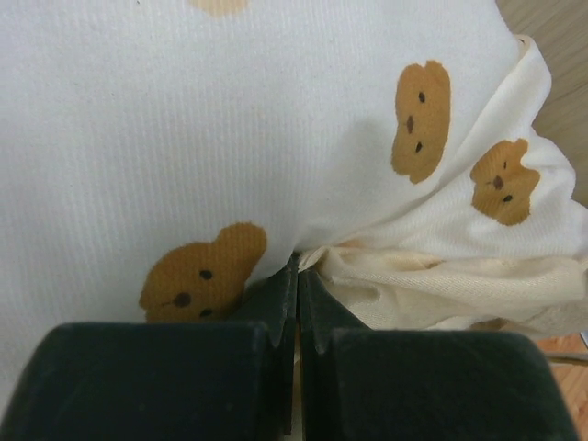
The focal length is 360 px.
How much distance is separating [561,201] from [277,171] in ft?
0.424

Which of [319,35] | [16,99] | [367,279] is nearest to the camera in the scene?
[16,99]

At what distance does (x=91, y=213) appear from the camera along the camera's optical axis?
8.0 centimetres

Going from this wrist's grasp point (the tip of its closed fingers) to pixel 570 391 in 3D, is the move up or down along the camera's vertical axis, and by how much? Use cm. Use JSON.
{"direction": "down", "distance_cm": 17.3}

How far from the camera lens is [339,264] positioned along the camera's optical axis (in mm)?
131

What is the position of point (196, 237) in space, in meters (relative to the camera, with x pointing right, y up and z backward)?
(-0.027, -0.004, -0.092)

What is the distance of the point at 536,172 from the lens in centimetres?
14.9

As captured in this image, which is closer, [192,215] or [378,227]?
[192,215]

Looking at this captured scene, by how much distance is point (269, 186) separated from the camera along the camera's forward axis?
0.096m

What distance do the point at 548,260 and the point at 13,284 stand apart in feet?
0.608

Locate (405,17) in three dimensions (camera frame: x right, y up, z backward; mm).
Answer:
(32, 63, -109)

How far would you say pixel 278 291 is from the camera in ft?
0.344

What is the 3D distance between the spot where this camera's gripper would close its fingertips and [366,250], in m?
0.030

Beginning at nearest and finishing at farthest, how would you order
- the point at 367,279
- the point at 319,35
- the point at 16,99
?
the point at 16,99
the point at 319,35
the point at 367,279

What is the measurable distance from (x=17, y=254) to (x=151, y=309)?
0.032m

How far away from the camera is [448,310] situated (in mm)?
144

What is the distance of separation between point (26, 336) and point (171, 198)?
4.8 centimetres

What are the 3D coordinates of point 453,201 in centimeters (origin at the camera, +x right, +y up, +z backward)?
(6.1, 0.9, -14.2)

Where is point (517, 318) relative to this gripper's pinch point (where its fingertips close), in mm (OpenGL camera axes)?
(94, -22, -2)

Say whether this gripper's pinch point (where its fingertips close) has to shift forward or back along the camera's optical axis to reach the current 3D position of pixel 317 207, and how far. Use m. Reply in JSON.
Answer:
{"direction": "back", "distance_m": 0.039}

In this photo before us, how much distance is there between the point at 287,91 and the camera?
0.090m

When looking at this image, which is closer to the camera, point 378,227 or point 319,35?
point 319,35

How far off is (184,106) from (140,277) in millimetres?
43

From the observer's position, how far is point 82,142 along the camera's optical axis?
75 mm

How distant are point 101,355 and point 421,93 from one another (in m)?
0.115

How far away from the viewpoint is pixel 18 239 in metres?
0.077
